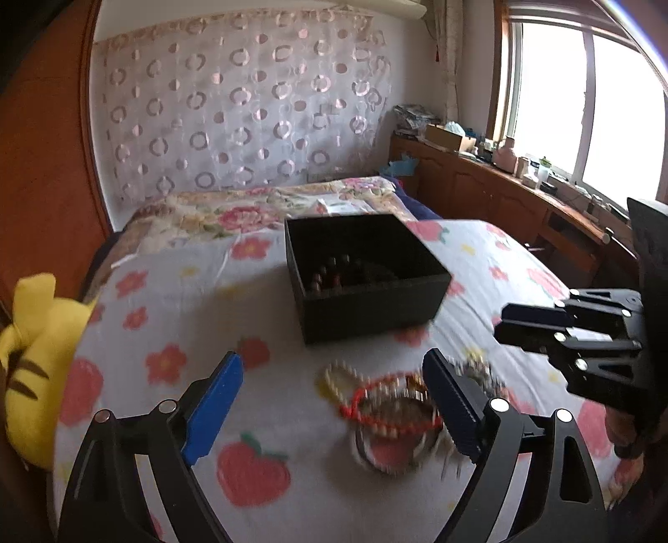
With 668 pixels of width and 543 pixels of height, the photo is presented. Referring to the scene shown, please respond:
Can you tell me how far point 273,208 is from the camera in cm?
107.3

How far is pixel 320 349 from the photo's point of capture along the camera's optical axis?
0.208 m

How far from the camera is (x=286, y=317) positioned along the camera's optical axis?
234 millimetres

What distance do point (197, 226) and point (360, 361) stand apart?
37.29 inches

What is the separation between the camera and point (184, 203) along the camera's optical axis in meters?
1.025

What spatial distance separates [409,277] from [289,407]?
17.6 centimetres

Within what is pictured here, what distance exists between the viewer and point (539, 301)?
10.58 inches

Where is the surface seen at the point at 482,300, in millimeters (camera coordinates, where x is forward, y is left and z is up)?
(266, -174, -19)

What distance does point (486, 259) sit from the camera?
13.31 inches

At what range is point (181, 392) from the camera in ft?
0.532

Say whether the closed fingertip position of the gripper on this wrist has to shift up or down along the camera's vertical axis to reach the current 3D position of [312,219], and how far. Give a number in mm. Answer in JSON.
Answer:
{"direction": "up", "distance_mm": 104}

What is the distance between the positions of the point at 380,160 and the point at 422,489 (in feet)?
7.692

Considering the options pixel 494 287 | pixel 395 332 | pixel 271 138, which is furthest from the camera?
pixel 271 138

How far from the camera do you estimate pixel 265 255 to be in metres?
0.311

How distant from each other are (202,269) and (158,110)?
1874 millimetres

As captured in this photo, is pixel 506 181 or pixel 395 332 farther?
pixel 506 181

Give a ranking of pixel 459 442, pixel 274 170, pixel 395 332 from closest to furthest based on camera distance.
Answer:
1. pixel 459 442
2. pixel 395 332
3. pixel 274 170

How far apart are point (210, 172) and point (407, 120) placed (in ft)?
5.378

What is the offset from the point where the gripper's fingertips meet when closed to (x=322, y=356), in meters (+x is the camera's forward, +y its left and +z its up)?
(0.073, 0.009, -0.024)

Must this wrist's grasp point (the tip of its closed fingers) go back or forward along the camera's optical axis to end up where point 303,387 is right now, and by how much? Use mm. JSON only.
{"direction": "forward", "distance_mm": 49}

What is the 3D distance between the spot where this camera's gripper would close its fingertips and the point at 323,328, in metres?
0.067

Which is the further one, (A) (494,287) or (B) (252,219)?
(B) (252,219)

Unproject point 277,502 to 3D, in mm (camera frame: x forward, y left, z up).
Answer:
(111, 34, -132)

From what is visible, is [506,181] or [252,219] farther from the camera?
[506,181]

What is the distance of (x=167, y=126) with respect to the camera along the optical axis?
130.4cm

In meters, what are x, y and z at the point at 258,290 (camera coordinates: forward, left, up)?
(0.261, 0.078, -0.006)

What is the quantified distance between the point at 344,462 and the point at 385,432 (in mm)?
35
